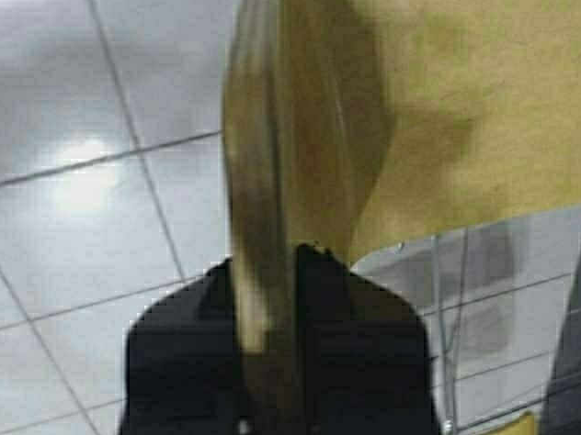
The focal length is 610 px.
* **tiled floor pixel:** (x=80, y=116)
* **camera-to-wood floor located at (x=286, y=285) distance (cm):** Not in view
